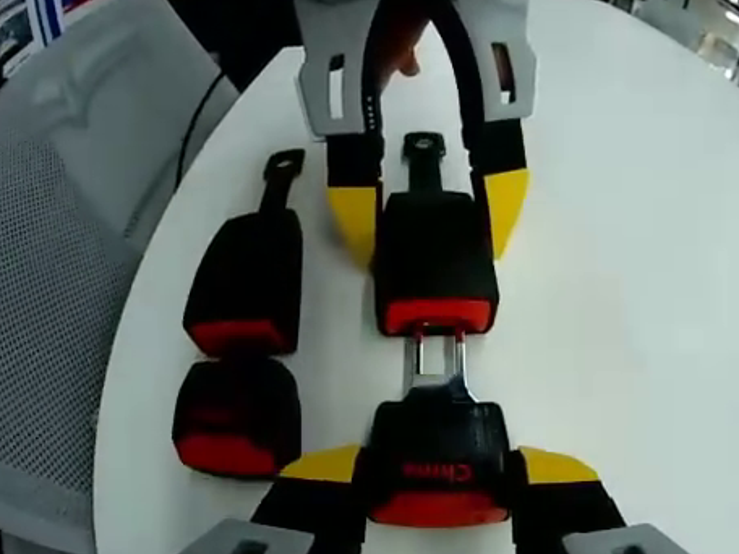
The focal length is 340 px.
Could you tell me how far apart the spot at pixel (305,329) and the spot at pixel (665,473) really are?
The Euclidean distance from the spot at pixel (305,329) to the spot at pixel (665,473) measures 19.8 cm.

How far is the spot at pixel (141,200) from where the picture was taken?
The spot at pixel (141,200) lies at roughly 27.7 cm from the camera.

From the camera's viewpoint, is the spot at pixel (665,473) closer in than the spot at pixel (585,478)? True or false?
False

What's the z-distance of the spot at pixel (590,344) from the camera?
The scene depth at the spot at pixel (590,344) is 14.6 cm.

